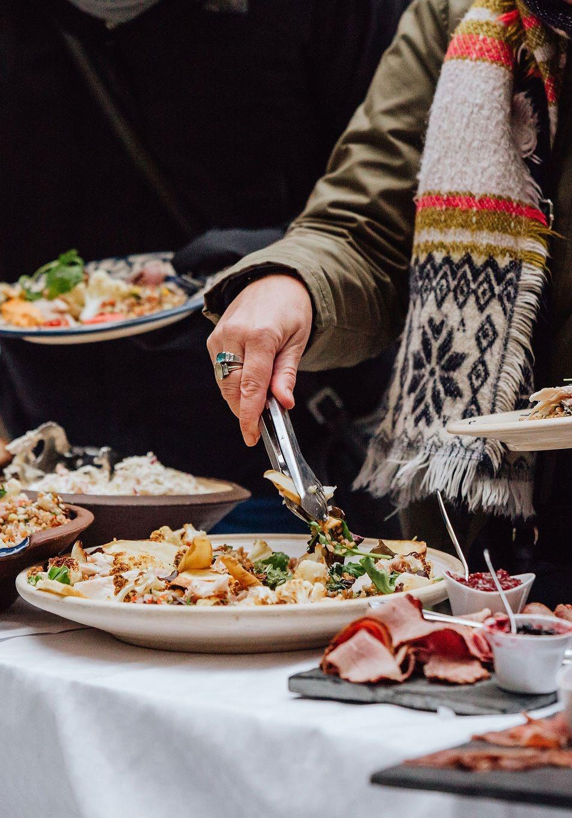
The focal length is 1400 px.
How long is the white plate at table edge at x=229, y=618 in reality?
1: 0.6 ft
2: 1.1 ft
2

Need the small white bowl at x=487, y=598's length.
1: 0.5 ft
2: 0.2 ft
2

